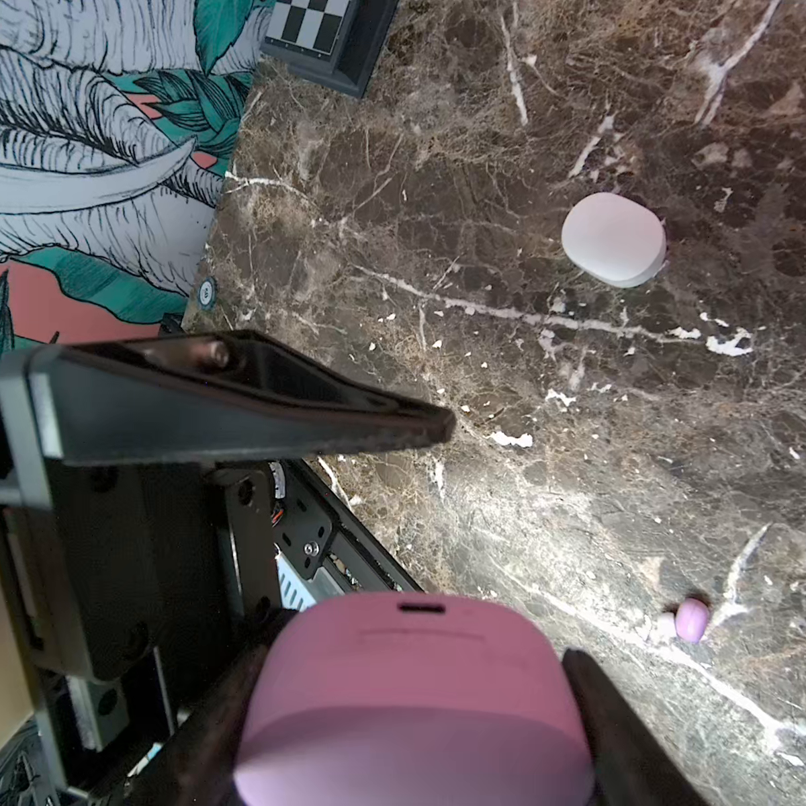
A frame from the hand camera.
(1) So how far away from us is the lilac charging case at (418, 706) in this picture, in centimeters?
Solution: 6.7 cm.
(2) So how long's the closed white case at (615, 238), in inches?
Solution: 2.4 in.
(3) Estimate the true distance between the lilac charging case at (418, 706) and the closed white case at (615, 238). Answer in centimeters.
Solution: 26.6 cm.
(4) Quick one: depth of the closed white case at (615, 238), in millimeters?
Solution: 261 mm.
